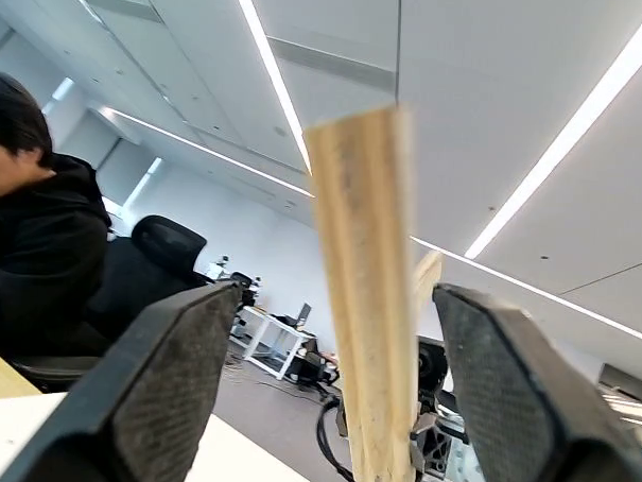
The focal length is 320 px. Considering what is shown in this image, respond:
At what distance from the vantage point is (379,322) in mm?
113

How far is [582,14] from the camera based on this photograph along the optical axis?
139.3 cm

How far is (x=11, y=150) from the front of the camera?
2.454ft

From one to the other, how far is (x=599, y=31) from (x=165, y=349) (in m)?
2.063

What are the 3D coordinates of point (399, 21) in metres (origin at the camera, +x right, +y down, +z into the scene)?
(0.425, -1.179, 1.807)

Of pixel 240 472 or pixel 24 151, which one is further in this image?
pixel 24 151

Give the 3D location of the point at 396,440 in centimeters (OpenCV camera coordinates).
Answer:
(3.4, 9.0, 14.0)

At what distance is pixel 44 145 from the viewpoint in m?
0.810

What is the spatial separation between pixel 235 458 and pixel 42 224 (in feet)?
2.279

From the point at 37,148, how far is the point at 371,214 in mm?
1003

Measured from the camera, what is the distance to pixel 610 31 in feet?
4.552

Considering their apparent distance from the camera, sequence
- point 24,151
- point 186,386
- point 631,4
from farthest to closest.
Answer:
point 631,4
point 24,151
point 186,386

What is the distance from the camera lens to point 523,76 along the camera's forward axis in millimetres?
1736

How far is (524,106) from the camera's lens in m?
1.868

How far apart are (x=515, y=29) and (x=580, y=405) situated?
2.040m

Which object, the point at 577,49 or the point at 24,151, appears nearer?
the point at 24,151

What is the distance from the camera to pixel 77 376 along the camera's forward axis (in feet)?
2.398

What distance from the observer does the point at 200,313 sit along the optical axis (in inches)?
2.90

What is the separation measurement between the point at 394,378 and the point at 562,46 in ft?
6.662

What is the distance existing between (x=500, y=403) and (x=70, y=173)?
107.0 cm

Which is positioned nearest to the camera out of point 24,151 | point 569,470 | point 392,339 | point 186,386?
point 569,470

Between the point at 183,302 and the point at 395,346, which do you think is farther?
the point at 395,346

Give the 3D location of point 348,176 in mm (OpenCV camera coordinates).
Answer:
(8, -18, 94)
